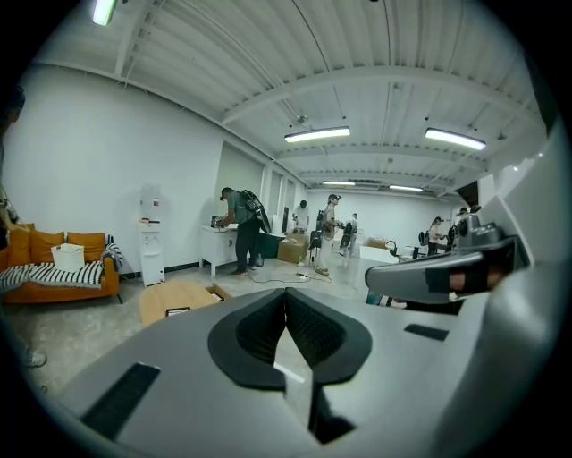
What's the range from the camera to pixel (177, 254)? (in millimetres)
1845 mm.
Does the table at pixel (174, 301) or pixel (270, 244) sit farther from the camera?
Pixel (270, 244).
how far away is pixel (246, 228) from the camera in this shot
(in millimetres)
2093 mm.
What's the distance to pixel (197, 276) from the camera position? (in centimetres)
182.2 cm.
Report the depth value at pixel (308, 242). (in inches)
141.6 in.
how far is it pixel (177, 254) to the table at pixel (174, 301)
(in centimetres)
156.1 cm.
